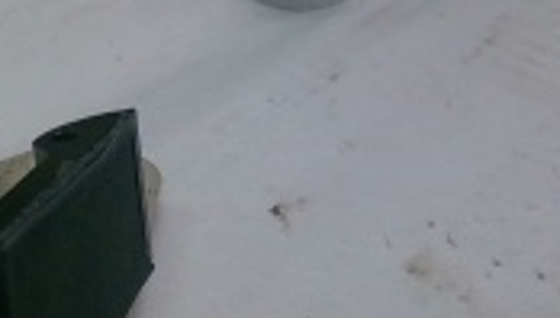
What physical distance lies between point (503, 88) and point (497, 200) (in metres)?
0.06

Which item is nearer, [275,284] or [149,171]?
[275,284]

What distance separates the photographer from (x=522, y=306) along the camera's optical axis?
207 millimetres

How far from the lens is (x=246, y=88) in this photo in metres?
0.28

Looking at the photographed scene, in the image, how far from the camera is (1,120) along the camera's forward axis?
0.905ft

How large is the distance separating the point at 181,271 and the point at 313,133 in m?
0.07

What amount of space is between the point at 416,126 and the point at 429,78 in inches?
1.20

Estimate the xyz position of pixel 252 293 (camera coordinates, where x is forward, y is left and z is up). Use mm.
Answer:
(215, 8, -41)

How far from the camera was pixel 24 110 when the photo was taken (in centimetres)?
27.9

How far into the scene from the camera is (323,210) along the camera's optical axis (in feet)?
0.78

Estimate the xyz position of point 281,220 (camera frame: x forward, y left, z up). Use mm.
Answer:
(236, -1, -20)

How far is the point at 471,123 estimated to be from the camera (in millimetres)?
266

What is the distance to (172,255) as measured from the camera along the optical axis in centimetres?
22.7

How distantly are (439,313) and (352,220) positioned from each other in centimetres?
4.4

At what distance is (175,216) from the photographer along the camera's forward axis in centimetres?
23.9

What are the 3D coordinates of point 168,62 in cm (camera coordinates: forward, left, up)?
(29.9, 4.6, 4.1)

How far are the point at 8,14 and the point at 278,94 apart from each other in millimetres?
136

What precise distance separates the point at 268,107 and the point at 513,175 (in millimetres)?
97

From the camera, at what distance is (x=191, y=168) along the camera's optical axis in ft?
0.83
